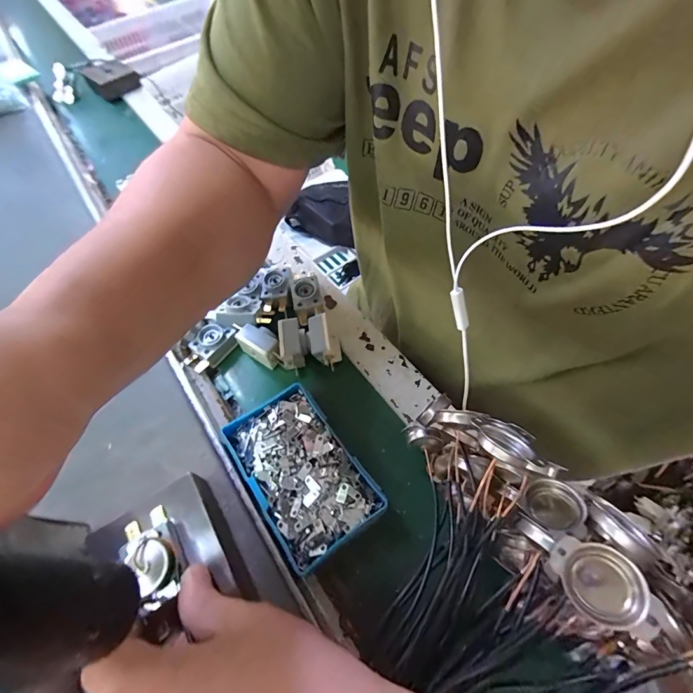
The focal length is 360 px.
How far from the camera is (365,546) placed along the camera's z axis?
25.2 cm

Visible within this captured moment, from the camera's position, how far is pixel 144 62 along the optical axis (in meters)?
1.01

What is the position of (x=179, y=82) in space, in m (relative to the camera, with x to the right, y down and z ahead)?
(-0.471, -0.746, 1.024)

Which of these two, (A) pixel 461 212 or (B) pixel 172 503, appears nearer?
(B) pixel 172 503

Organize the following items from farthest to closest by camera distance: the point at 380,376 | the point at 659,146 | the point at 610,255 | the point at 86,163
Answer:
the point at 86,163 > the point at 380,376 > the point at 610,255 > the point at 659,146

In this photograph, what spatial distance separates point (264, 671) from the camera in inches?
4.76

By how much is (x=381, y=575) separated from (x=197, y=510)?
12.6 centimetres

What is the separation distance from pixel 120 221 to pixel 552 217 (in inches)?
7.95

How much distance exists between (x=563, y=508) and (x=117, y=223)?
0.26m

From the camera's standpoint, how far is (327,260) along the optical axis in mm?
685

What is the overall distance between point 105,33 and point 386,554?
64.49 inches

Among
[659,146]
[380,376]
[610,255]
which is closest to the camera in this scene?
[659,146]

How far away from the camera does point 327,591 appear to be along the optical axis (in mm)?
236

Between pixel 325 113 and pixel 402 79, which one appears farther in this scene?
pixel 325 113

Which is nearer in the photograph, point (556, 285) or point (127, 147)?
point (556, 285)

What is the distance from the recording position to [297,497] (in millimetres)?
247

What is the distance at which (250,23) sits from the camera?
20.3 centimetres

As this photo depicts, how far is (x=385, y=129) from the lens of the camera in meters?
0.22

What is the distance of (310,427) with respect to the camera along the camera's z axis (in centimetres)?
26.9

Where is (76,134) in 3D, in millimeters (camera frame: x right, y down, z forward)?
(-421, -331, 566)

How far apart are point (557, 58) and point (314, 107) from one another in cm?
13.8

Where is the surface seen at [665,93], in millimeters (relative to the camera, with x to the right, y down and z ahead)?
(114, -90, 130)

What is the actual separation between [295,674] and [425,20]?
282mm
